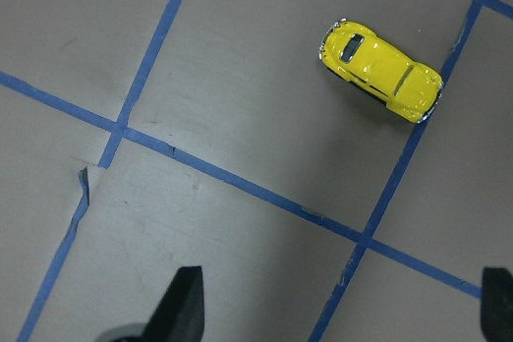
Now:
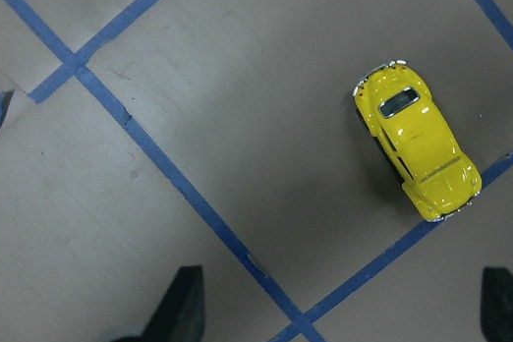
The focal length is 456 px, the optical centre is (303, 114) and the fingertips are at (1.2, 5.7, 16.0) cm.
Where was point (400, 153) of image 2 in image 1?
[369, 82]
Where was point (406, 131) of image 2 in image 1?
[368, 66]
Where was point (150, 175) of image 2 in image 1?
[207, 183]
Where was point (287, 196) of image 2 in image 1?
[309, 153]
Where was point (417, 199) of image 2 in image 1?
[400, 110]
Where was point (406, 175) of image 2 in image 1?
[382, 96]
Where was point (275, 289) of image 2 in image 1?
[333, 224]
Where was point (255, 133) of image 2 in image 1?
[265, 119]
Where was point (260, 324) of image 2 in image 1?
[336, 255]
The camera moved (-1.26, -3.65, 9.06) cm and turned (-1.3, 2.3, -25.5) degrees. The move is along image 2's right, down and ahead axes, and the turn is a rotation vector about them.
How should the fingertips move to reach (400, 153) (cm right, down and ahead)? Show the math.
In image 1: (369, 82)
Lens distortion: small
Corrected for the turn = (369, 82) rotated by (1.3, -2.3, 25.5) degrees = (361, 100)
Parallax in y = 100 − 153 = -53 px
Pixels from centre = 100 − 114 = -14 px
Depth = (focal length × move down − pixels from centre × move ahead) ÷ parallax = (456 × (-3.65) − (-14) × 9.06) ÷ (-53) = (-1664.4 − (-126.84)) ÷ (-53) = -1537.56 ÷ (-53) = 29.0 cm
Right of the camera = (x − centre x) × depth ÷ focal length = (400 − 303) × 29.0 ÷ 456 = 6.2 cm
Down from the camera = (y − centre y) × depth ÷ focal length = (153 − 114) × 29.0 ÷ 456 = 2.5 cm
From the fingertips = (right, down, depth) − fingertips = (6.2, 2.5, 29.0) − (1.2, 5.7, 16.0) = (5.0, -3.2, 13.0) cm
Between the fingers? no
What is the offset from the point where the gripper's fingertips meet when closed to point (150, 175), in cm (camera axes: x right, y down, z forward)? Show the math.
In image 1: (207, 183)
Lens distortion: small
Corrected for the turn = (207, 183) rotated by (1.3, -2.3, 25.5) degrees = (170, 121)
Parallax in y = 121 − 175 = -54 px
Pixels from centre = 121 − 114 = 7 px
Depth = (focal length × move down − pixels from centre × move ahead) ÷ parallax = (456 × (-3.65) − 7 × 9.06) ÷ (-54) = (-1664.4 − 63.42) ÷ (-54) = -1727.82 ÷ (-54) = 32.0 cm
Right of the camera = (x − centre x) × depth ÷ focal length = (150 − 303) × 32.0 ÷ 456 = -10.7 cm
Down from the camera = (y − centre y) × depth ÷ focal length = (175 − 114) × 32.0 ÷ 456 = 4.3 cm
From the fingertips = (right, down, depth) − fingertips = (-10.7, 4.3, 32.0) − (1.2, 5.7, 16.0) = (-11.9, -1.4, 16.0) cm
Between the fingers? no
